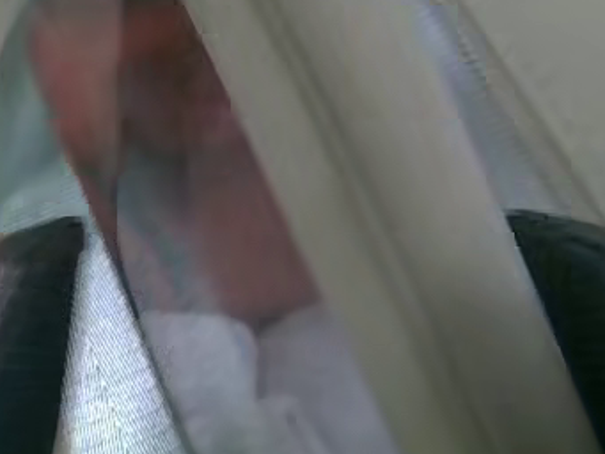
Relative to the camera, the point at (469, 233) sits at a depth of 0.071 meters.
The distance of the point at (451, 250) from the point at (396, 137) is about 0.012 meters.
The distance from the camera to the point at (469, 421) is 0.070 meters.
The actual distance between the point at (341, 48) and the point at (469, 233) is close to 0.022 meters.
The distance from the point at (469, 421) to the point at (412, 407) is 0.005 meters.
